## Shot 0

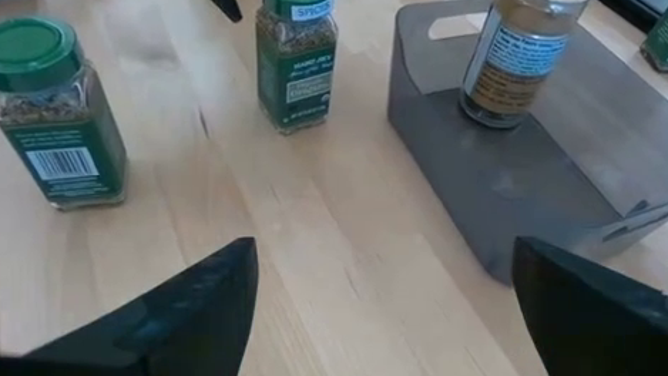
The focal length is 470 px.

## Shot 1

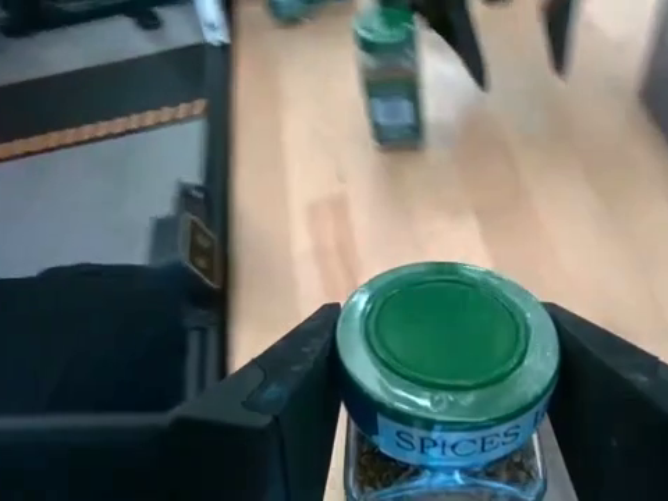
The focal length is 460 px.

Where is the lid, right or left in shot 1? Right
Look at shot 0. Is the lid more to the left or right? Left
